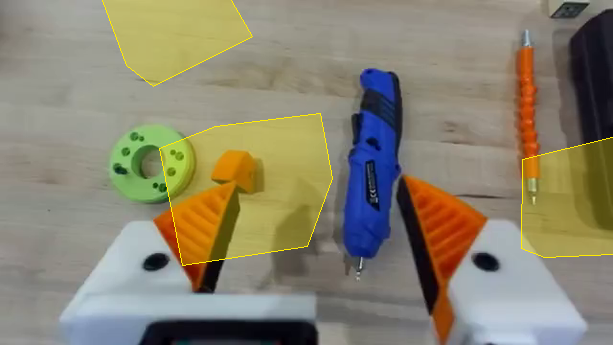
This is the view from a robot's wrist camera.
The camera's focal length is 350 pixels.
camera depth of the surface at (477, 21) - 43.9 cm
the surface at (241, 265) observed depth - 37.9 cm
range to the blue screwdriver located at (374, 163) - 35.6 cm
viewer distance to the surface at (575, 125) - 40.7 cm
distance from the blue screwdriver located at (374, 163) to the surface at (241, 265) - 17.9 cm
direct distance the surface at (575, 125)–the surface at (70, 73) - 61.0 cm
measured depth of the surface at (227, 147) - 40.8 cm
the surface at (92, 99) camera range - 42.5 cm
